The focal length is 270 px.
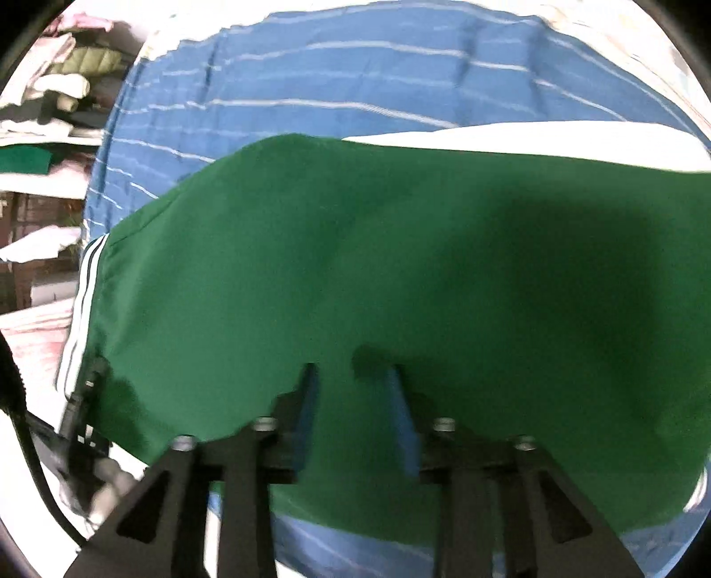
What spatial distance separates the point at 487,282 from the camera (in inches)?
4.83

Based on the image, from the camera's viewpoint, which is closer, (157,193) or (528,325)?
(528,325)

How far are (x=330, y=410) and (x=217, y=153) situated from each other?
37.4 cm

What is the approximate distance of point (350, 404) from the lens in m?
0.125

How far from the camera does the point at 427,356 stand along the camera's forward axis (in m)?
0.125

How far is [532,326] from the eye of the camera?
4.56 inches

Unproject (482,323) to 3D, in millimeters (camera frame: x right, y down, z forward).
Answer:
(63, 10, 122)

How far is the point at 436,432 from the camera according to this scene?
0.073 m

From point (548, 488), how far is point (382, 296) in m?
0.110

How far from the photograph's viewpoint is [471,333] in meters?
0.123

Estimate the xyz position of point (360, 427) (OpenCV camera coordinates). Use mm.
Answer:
(3, 61, 123)

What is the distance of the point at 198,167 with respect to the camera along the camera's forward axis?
13.23 inches

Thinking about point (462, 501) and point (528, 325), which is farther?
point (528, 325)

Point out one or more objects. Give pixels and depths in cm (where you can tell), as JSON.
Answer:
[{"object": "black cable", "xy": [31, 461]}, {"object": "green garment", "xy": [400, 266], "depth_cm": 13.2}]

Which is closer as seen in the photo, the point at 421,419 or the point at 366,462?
the point at 421,419

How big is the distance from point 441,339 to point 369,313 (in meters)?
0.037

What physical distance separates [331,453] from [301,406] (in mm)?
56

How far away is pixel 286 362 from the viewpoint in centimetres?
14.2
